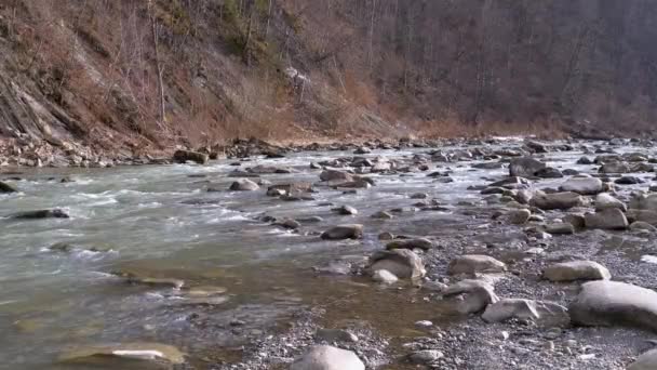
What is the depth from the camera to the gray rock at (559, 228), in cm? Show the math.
Edge pixels: (544, 229), (574, 227)
Real span across the line of sight ≈ 36.8 cm
Span in pixels = √((574 - 544)² + (229 - 227)²) = 30 px
Focal length ≈ 660 px
Distance = focal length × real span / span in pixels = 660 × 36.8 / 30 = 809.6 cm
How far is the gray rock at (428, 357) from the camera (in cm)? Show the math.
Edge pixels: (408, 358), (443, 353)
Real span across the line of sight ≈ 21.6 cm
Span in pixels = √((443 - 408)² + (358 - 353)²) = 35 px
Distance = focal length × real span / span in pixels = 660 × 21.6 / 35 = 407.3 cm
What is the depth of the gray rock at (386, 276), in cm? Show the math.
Edge pixels: (373, 272), (398, 281)
Real span across the line of sight ≈ 24.3 cm
Span in pixels = √((398 - 373)² + (281 - 272)²) = 27 px
Distance = focal length × real span / span in pixels = 660 × 24.3 / 27 = 594.0 cm
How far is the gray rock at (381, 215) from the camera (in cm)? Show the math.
Edge pixels: (370, 216), (393, 216)
Real span across the line of sight ≈ 33.8 cm
Span in pixels = 393 - 370 = 23 px
Distance = focal length × real span / span in pixels = 660 × 33.8 / 23 = 969.9 cm
